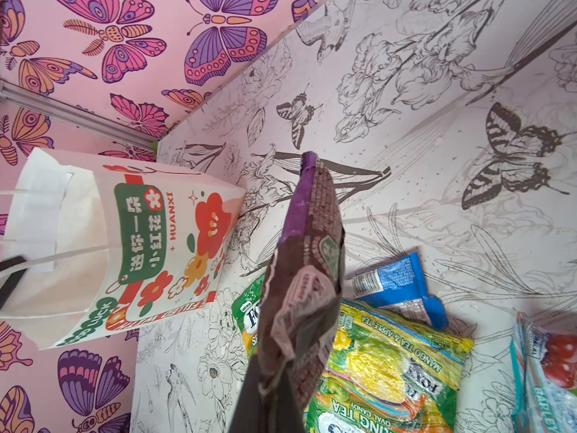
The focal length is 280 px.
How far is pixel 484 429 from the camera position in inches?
9.54

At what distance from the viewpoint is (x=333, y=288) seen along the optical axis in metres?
0.10

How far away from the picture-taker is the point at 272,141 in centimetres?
46.3

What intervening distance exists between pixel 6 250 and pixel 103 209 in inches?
7.88

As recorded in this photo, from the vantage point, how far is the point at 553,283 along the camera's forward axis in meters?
0.23

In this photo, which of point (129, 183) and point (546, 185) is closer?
point (546, 185)

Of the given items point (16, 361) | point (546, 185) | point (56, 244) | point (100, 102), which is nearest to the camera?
point (546, 185)

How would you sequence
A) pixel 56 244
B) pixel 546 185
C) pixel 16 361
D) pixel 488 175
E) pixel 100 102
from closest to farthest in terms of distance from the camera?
pixel 546 185 < pixel 488 175 < pixel 56 244 < pixel 16 361 < pixel 100 102

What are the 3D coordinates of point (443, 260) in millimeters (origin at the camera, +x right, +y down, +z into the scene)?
(141, 38, 277)

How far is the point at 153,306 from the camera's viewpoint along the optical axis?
1.107ft

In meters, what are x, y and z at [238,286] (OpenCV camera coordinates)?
(-0.084, 0.106, 0.461)

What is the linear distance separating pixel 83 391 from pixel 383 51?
87.1 centimetres

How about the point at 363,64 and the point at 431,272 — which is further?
the point at 363,64

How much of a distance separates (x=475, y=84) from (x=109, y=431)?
0.94 metres

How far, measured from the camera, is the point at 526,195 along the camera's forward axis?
0.25 meters

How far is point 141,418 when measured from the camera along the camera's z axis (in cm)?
60.9

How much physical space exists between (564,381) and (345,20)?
1.370 feet

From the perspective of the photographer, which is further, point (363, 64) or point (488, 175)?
point (363, 64)

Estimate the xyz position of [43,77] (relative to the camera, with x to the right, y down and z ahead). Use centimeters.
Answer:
(-55.5, -29.4, 58.6)

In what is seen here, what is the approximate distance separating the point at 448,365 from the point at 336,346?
9.1 cm

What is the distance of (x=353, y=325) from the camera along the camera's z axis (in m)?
0.28

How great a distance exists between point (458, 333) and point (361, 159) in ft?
0.62

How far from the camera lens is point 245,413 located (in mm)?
69
